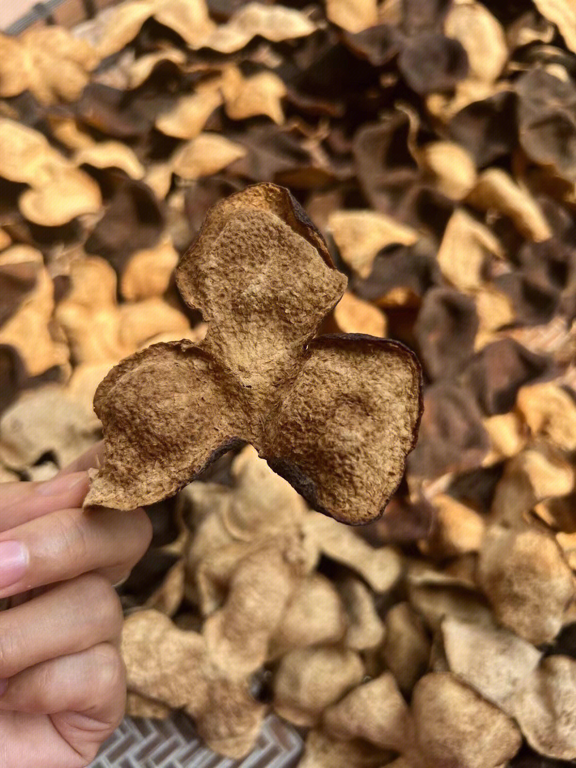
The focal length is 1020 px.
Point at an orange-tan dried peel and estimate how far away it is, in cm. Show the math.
Location: (262, 375)
Opposite edges: (105, 437), (396, 342)
Span in pixels = √((396 - 105)² + (437 - 342)²) = 306 px
Real span ≈ 7.0 cm
Depth = focal length · real span / span in pixels = 1020 · 7.0 / 306 = 23.3 cm
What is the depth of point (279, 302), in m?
0.235
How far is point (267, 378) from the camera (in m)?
0.238
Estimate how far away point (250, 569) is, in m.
0.347
